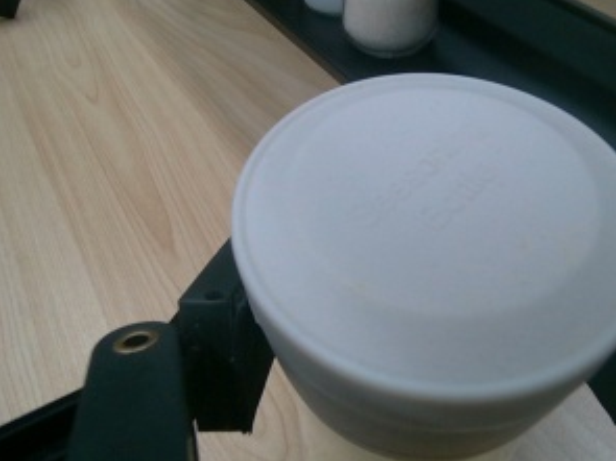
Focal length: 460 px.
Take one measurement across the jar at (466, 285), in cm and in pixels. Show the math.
True size ≈ 6.3 cm
Edge pixels: (309, 101), (563, 397)
Size in the image = √((563 − 309)² + (397 − 101)²) = 390 px
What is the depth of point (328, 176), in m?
0.074
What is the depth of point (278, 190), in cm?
7.3
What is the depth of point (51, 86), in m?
0.308
